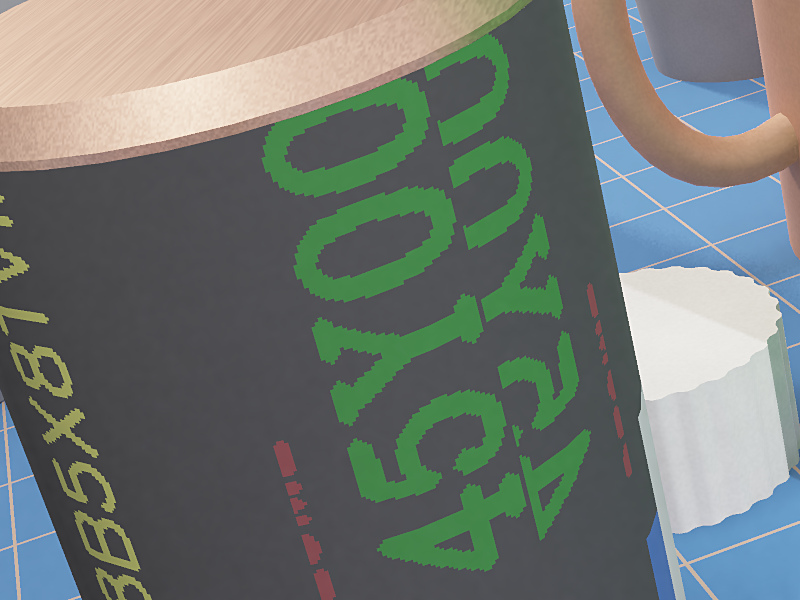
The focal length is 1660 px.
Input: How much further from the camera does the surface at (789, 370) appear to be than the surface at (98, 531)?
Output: 3.6 in
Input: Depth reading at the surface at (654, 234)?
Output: 14.4 in
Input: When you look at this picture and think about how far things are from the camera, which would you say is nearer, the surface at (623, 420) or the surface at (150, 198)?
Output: the surface at (150, 198)
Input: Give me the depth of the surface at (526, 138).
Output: 6.6 in
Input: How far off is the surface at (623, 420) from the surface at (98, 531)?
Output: 2.4 in
